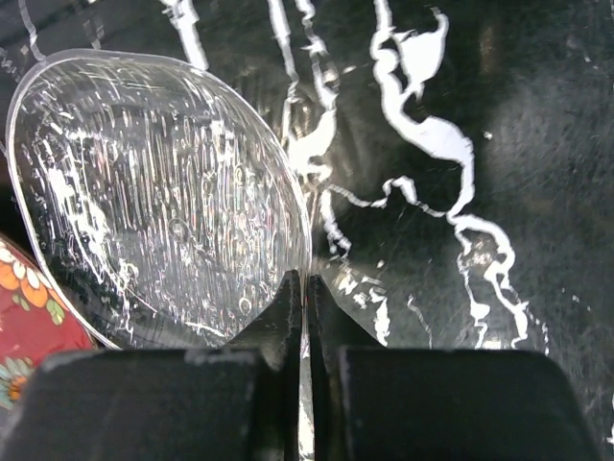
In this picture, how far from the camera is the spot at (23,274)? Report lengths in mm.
Roughly 217 mm

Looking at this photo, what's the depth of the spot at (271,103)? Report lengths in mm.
Roughly 138 mm

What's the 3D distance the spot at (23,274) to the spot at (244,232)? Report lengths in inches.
Roughly 6 in

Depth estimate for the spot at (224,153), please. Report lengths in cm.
Roughly 15 cm

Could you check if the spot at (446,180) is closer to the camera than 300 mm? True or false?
True

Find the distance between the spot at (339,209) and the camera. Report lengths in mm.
Roughly 149 mm

